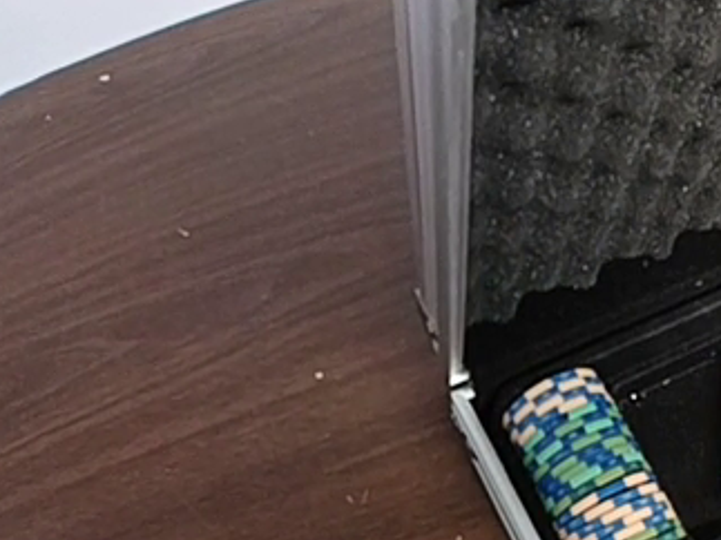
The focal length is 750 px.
- depth from camera for point (253, 7)
- About 47.7 cm.
- What's the distance to point (358, 425) from the camera position?
- About 29.5 cm.
- Checking: how far is point (340, 159) from my camera right now?
- About 38.1 cm.
- What is the distance between the camera and point (244, 168)?
- About 38.8 cm.
